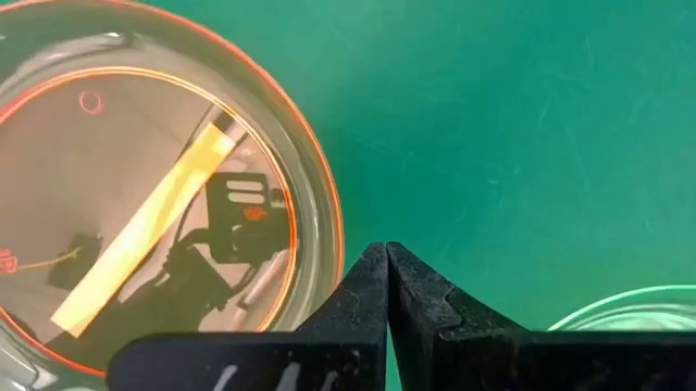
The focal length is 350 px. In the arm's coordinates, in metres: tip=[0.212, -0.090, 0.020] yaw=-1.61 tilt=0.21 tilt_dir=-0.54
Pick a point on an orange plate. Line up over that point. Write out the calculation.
Orange plate: at (109, 163)
Going straight down, the gripper lands at: (369, 235)
Offset right in the image: about -0.095 m
Offset up in the image: about 0.029 m
Image right, in the arm's axes = (cos(yaw), sin(yaw)) = (cos(-1.61), sin(-1.61)) = (-0.039, -0.999)
Image up, in the arm's axes = (-sin(yaw), cos(yaw)) = (0.999, -0.039)
Move = offset right * image right + offset up * image up = -0.095 * (-0.039, -0.999) + 0.029 * (0.999, -0.039) = (0.033, 0.094) m
New position = tip + move = (0.212, -0.090) + (0.033, 0.094) = (0.245, 0.004) m
Length of the move = sqrt(0.033^2 + 0.094^2) = 0.100 m
Already lined up (within 0.02 m)? 0.100 >= 0.02, so no
